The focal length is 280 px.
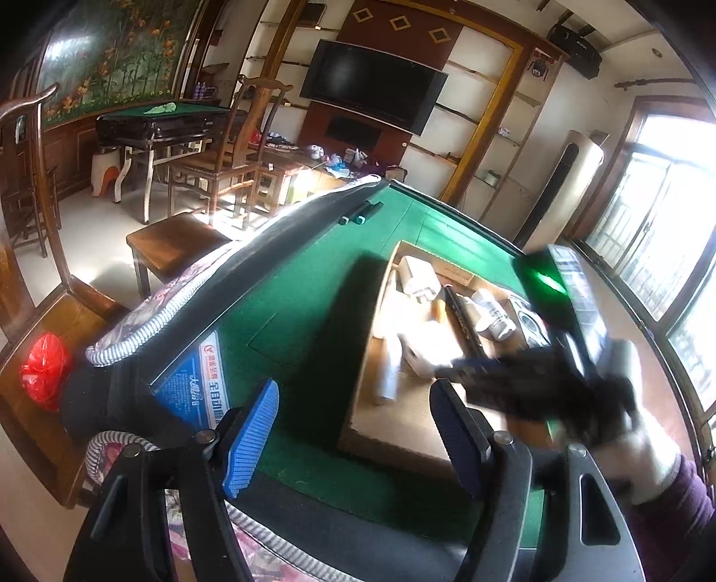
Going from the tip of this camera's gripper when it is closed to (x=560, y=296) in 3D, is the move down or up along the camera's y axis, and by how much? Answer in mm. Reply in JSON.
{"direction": "up", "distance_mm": 41}

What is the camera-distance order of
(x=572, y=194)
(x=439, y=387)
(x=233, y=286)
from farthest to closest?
(x=572, y=194)
(x=233, y=286)
(x=439, y=387)

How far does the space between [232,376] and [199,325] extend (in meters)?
0.054

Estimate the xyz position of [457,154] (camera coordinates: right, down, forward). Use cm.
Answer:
(92.7, -138.6, 205.7)

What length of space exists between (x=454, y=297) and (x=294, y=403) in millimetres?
262

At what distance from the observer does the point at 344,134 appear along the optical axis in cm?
224.5

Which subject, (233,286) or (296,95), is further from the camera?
(296,95)

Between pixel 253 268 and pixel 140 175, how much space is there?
2080 mm

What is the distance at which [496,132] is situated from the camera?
1.755 metres

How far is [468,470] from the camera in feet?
0.228

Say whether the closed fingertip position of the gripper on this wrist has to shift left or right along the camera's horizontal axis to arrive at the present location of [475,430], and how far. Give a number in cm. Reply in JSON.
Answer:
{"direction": "right", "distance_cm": 3.9}

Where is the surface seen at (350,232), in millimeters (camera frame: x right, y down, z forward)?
(-5, -121, 426)

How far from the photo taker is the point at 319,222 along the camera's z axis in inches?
15.90

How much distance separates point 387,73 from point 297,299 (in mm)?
2500

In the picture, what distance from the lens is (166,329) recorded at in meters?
0.179

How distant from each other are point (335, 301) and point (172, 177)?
4.877ft

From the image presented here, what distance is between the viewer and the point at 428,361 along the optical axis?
240 mm

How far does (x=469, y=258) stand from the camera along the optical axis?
21.52 inches

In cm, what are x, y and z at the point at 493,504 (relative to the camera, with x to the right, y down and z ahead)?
(3.4, 4.7, 4.8)

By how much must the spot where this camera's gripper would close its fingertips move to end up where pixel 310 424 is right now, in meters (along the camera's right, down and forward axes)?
(-0.031, 0.048, 0.051)

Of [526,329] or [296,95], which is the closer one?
[526,329]

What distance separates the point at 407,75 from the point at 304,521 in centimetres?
265.4

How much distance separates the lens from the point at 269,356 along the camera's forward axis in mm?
212

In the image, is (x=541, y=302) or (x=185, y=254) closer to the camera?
(x=541, y=302)

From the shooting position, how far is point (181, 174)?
3.862 ft

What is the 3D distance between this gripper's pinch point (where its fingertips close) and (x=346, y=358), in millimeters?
108

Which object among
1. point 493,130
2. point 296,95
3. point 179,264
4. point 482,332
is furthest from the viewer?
point 296,95
